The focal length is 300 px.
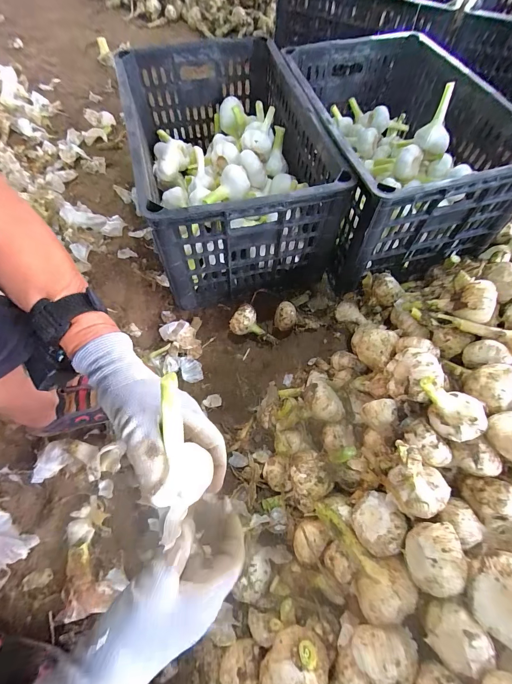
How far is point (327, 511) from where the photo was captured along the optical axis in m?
0.338

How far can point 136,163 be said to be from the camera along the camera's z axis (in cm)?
44.1

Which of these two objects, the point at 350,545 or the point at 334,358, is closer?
the point at 350,545

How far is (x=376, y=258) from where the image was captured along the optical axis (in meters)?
0.514

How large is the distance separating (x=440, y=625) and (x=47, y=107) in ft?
4.655

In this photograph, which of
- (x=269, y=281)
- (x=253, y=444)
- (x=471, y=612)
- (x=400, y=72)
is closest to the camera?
(x=471, y=612)

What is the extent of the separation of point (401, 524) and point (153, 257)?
614 mm

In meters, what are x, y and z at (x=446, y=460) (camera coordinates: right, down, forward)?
(0.188, 0.117, 0.295)

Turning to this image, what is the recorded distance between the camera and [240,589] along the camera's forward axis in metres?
0.355

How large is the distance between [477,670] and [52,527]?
1.622 ft

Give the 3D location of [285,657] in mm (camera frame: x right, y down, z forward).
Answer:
(27, 297, 282)

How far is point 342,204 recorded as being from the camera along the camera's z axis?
0.456 metres

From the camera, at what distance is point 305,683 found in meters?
0.267

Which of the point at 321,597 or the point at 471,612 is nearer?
the point at 471,612

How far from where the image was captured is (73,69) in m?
1.033

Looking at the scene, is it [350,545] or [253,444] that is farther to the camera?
[253,444]

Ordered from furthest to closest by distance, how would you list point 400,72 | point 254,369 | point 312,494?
1. point 400,72
2. point 254,369
3. point 312,494

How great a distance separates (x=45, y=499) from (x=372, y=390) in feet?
1.617

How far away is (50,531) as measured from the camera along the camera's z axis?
41.9 cm

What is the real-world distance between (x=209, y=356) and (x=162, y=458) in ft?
1.034

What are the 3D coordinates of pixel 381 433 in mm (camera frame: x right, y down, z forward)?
(145, 105, 346)

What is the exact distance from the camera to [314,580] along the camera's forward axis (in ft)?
1.074

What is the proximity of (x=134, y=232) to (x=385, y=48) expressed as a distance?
65.0cm
